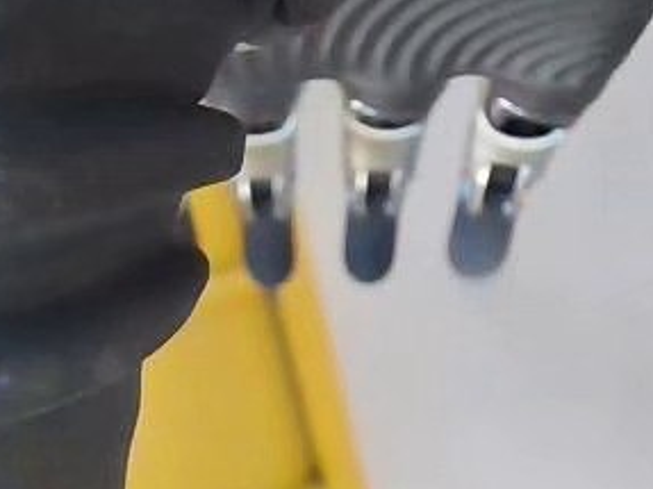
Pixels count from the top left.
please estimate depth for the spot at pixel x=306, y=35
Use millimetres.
88

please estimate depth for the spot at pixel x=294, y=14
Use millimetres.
69

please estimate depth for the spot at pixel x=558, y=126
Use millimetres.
118

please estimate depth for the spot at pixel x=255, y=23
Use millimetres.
67

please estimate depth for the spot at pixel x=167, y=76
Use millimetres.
59

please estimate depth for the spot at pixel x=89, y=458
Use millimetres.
64

